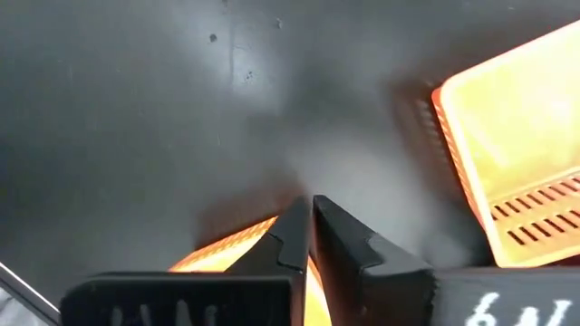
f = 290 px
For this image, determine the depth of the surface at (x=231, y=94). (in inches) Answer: The surface at (x=231, y=94) sits about 8 in away.
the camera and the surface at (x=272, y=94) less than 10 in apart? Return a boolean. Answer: true
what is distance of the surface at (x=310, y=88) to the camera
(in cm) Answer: The depth is 21 cm.
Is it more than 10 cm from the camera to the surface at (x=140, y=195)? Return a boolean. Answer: true
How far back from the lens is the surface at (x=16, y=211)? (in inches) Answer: Roughly 10 in from the viewpoint.
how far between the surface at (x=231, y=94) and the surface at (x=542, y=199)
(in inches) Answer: Close to 9 in.
